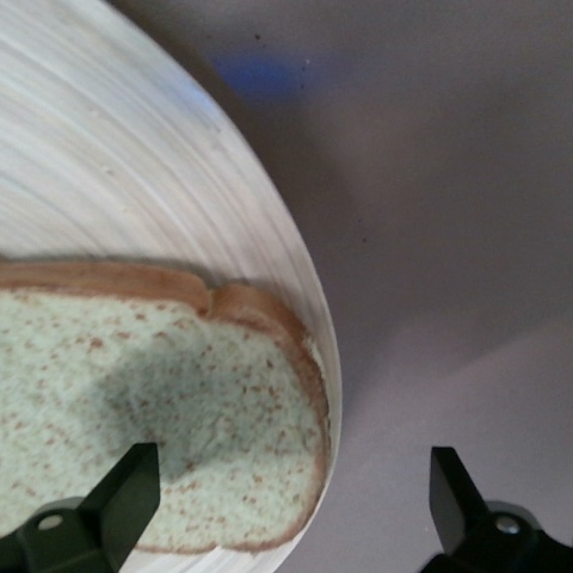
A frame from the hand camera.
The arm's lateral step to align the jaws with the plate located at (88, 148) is 0.052m left.
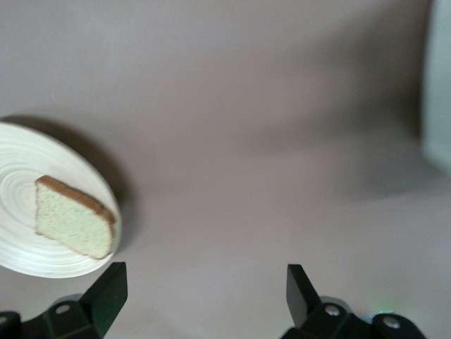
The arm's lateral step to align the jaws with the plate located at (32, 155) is 0.278m left.
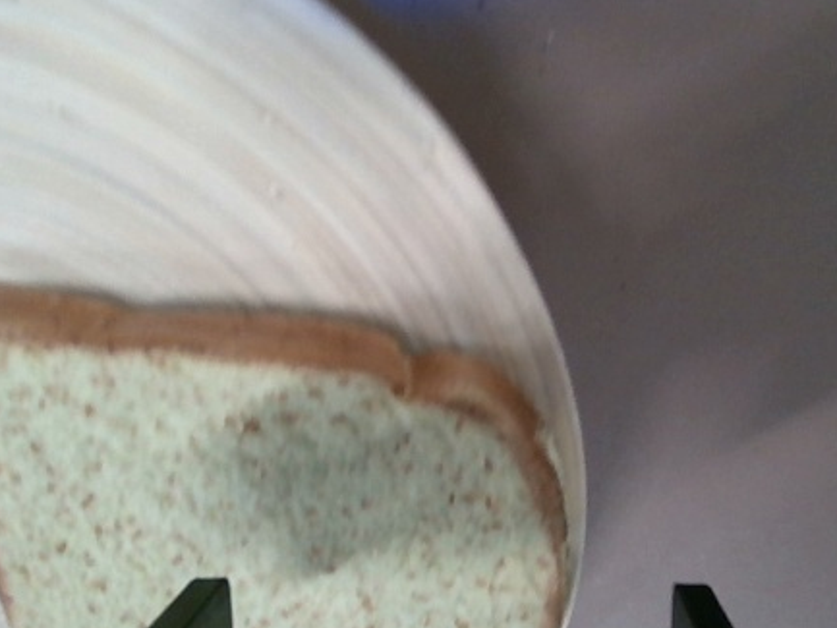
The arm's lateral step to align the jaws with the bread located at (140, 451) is 0.072m left.
